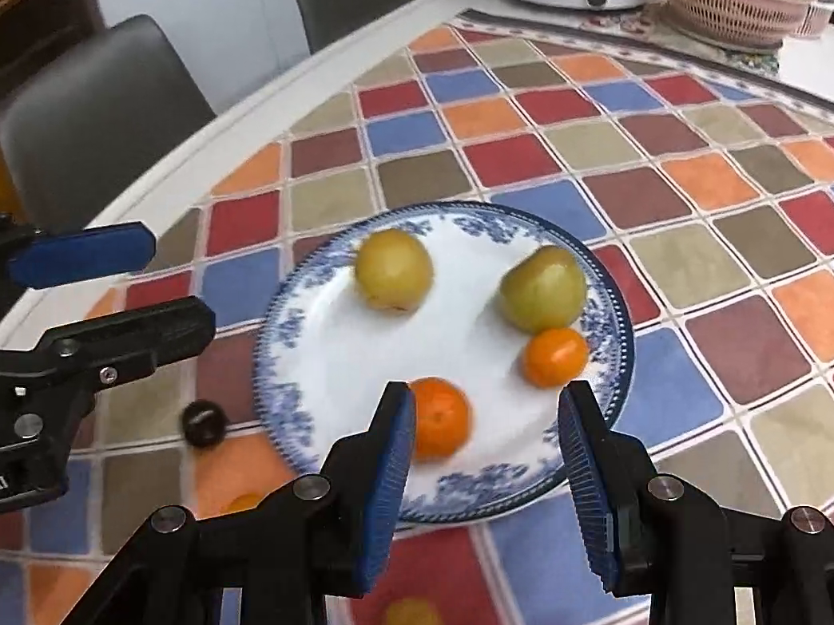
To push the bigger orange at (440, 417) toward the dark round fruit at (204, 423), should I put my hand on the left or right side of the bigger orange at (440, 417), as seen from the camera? Right
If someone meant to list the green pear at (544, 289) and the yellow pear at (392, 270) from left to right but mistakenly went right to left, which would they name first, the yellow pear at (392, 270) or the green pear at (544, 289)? The green pear
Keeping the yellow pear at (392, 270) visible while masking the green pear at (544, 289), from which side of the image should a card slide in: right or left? Right
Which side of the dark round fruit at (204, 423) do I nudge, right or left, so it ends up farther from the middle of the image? Right
